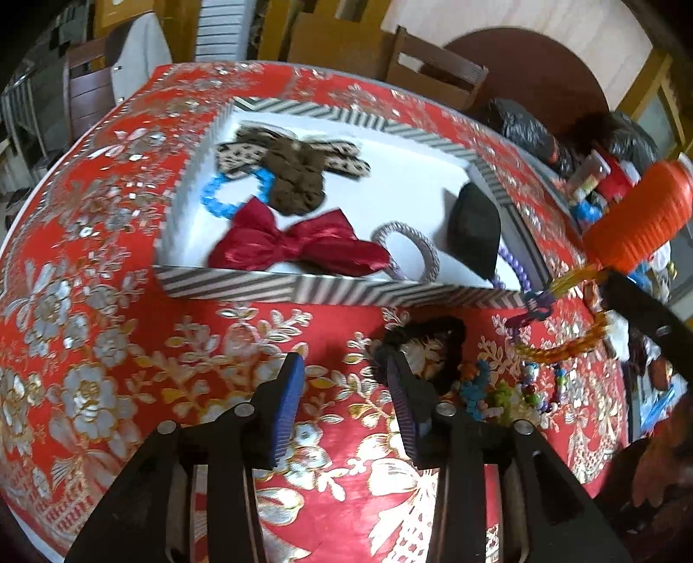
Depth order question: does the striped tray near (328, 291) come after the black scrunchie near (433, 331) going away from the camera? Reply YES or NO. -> NO
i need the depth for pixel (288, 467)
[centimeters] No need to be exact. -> approximately 12 centimeters
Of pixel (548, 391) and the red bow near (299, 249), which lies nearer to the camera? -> the red bow near (299, 249)
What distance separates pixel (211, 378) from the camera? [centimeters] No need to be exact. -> approximately 13 centimeters
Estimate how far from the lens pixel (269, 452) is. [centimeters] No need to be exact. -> approximately 7 centimeters
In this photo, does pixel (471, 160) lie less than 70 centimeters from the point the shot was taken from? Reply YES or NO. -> YES
